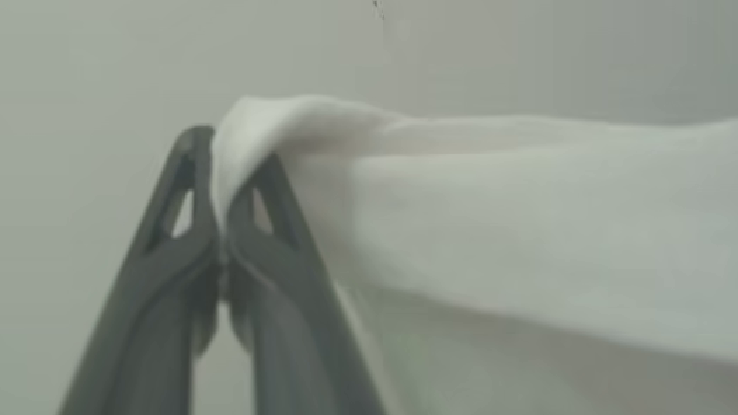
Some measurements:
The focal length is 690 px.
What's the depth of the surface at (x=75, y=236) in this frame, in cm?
Measured from the camera, the surface at (x=75, y=236) is 49.6 cm away.
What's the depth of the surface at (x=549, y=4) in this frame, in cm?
The depth of the surface at (x=549, y=4) is 51.9 cm.
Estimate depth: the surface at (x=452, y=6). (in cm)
Seen from the camera, the surface at (x=452, y=6) lies at a depth of 50.5 cm.
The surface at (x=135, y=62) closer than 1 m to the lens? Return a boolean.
true
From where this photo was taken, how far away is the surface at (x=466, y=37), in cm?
The estimated depth of the surface at (x=466, y=37) from the camera is 51.3 cm.
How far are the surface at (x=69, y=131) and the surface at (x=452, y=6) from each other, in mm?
The straight-line distance between the surface at (x=69, y=131) and the surface at (x=452, y=6) is 295 mm.
